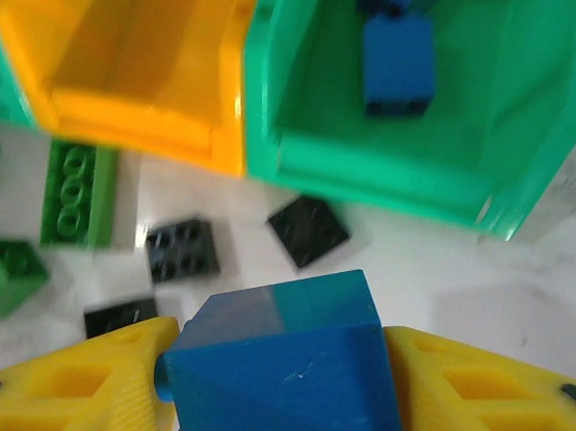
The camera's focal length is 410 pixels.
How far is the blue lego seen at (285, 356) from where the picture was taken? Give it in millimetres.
68 millimetres
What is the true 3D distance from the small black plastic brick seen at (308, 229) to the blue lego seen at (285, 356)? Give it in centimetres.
13.0 centimetres
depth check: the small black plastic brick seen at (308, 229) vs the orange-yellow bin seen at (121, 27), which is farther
The orange-yellow bin
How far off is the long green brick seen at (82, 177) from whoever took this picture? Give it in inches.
8.9 inches
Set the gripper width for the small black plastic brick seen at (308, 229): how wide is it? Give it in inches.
1.1 inches
